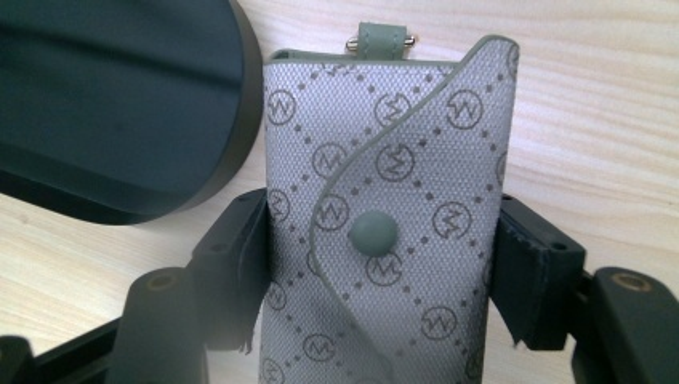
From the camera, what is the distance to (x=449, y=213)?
7.2cm

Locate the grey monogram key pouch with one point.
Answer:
(385, 232)

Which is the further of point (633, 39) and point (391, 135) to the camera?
point (633, 39)

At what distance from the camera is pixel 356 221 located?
0.242 feet

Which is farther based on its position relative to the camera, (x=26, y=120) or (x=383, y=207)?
(x=26, y=120)

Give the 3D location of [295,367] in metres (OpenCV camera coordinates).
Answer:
(-0.010, 0.042, 0.083)

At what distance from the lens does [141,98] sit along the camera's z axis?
0.659 feet

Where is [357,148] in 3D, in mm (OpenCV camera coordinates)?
(4, -9, 72)

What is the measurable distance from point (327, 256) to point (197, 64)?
164 mm

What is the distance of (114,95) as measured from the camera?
0.668 ft

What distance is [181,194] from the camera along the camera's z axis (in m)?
0.204

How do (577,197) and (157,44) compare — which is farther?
(157,44)

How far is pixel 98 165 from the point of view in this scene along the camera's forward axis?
209 millimetres

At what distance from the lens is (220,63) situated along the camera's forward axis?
19.2 cm

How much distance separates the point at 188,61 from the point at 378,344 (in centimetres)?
18.4

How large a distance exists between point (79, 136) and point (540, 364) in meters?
0.295

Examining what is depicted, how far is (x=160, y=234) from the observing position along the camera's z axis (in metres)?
0.209

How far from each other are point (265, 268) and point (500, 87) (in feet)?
0.213
